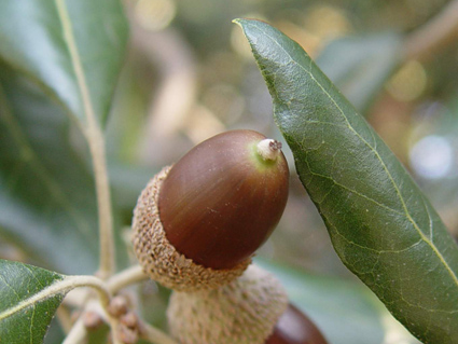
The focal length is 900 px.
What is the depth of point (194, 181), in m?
0.104
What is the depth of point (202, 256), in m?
0.108
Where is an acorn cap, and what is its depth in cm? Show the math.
Pixel: (166, 252)
Opposite edges: (136, 203), (205, 289)
Span in the image = √((205 - 136)² + (289 - 203)²) = 110 px
Real span ≈ 1.4 cm
Depth = focal length × real span / span in the image = 900 × 1.4 / 110 = 11.5 cm
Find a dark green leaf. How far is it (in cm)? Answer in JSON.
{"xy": [374, 205], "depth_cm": 10.3}
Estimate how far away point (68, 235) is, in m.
0.152
